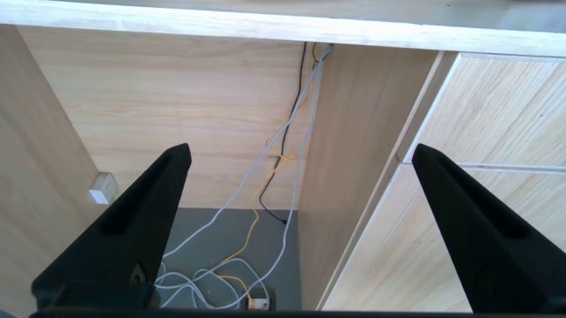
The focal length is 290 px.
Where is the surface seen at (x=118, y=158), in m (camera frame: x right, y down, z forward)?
(-0.567, -0.028, 0.999)

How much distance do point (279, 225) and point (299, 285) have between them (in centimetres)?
23.5

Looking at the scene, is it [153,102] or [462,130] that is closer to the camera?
[462,130]

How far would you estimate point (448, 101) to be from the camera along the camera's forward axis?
0.833 feet

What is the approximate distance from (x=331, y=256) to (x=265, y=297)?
49.2 cm

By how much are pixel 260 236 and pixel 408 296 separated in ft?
2.051

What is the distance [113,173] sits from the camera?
1.051m

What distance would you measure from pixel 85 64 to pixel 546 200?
0.970 metres

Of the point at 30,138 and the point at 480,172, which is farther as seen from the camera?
the point at 30,138

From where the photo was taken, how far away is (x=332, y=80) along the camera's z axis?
0.639 metres

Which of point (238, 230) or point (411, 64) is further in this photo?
point (238, 230)

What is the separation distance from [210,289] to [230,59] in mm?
746

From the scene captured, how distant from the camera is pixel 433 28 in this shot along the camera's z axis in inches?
7.99

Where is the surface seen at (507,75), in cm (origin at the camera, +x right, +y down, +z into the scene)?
(18.0, -7.4, 23.6)

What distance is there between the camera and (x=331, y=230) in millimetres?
614

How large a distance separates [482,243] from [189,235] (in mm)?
1137

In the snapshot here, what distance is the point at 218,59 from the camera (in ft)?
2.456

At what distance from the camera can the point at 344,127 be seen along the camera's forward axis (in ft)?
1.782

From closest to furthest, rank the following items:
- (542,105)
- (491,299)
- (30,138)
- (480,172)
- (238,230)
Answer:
(491,299), (542,105), (480,172), (30,138), (238,230)

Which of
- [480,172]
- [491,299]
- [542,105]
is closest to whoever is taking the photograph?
[491,299]

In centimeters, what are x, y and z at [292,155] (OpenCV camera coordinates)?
(2.8, -3.5, 97.5)

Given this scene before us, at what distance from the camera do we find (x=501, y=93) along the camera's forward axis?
248 millimetres

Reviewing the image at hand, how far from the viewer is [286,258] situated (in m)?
1.076
